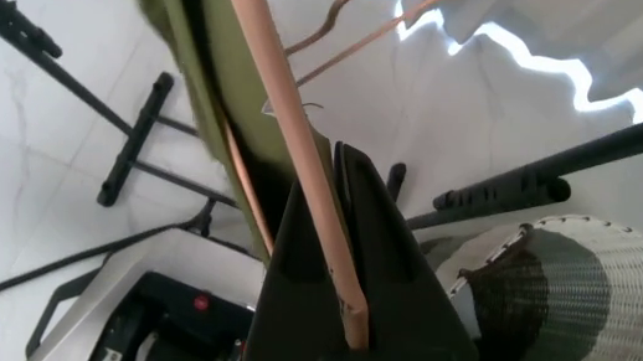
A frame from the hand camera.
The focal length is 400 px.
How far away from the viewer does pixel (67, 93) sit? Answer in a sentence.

Measured from the camera, pixel (67, 93) is 109.7 cm away.

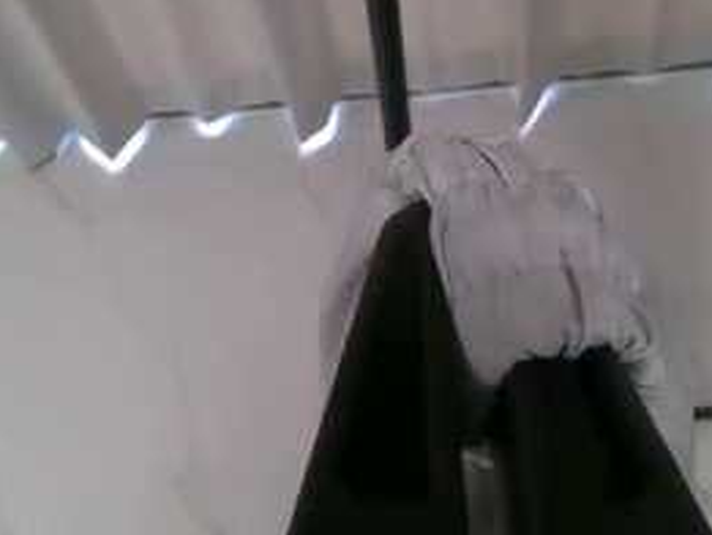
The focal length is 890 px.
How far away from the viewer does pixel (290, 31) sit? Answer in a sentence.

Measured from the camera, pixel (290, 31) is 150.4 cm away.

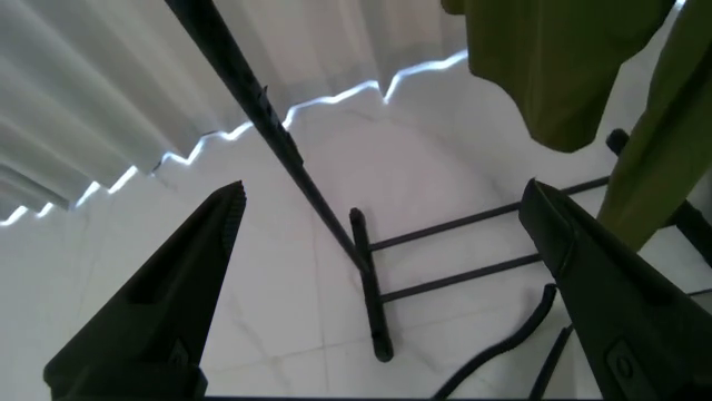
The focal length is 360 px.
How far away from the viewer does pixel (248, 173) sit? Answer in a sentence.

Measured from the camera, pixel (248, 173) is 125.0 cm away.

